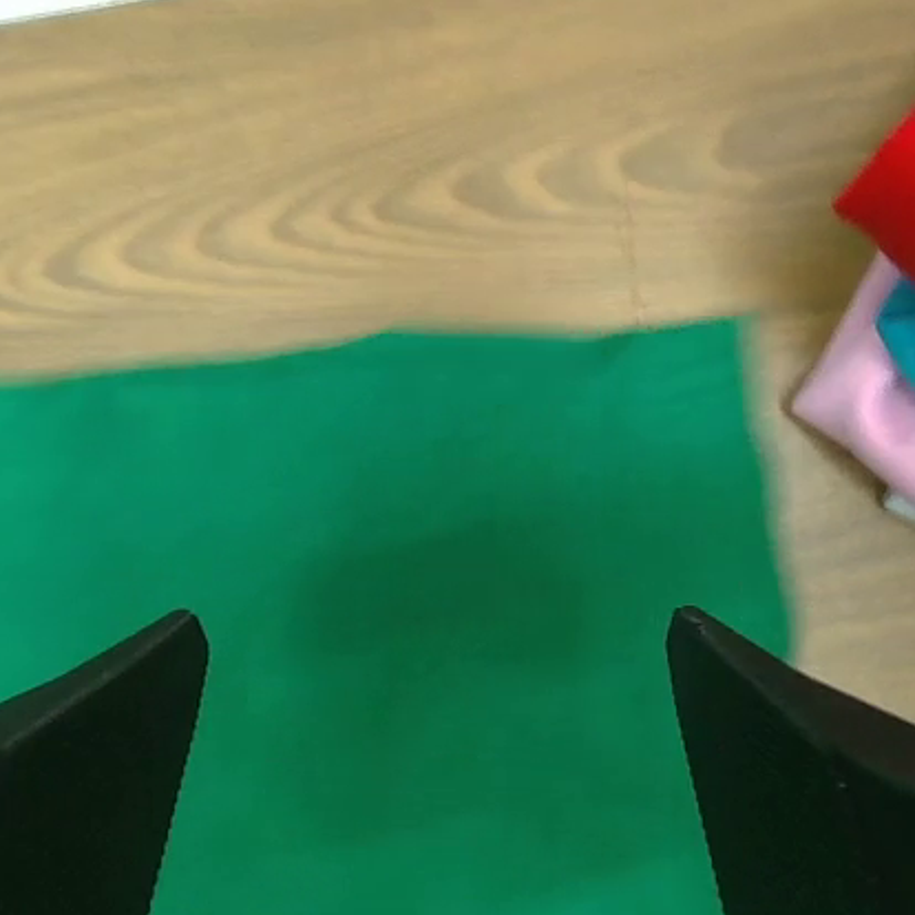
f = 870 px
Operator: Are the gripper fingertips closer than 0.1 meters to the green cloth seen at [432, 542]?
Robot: Yes.
